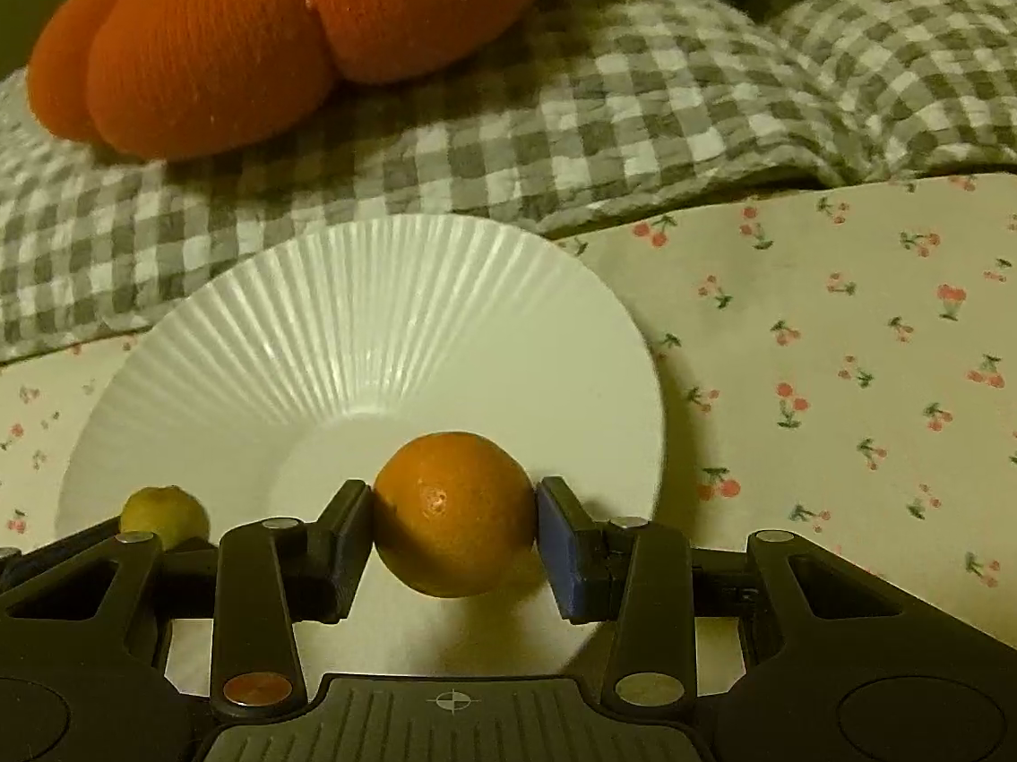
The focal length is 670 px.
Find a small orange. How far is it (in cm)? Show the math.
Position in the image: (452, 500)
Opposite edges: (454, 432), (454, 596)
Size in pixels = 596 - 432 = 164 px
Physical size ~ 3.3 cm
Depth = focal length * physical size / size in pixels = 670 * 3.3 / 164 = 13.5 cm
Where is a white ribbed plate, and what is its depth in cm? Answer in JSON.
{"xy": [347, 342], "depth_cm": 25.9}
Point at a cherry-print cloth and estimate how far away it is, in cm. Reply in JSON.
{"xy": [925, 375], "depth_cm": 19.6}
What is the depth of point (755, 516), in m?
0.186
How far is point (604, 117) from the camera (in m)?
0.287
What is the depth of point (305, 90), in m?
0.281
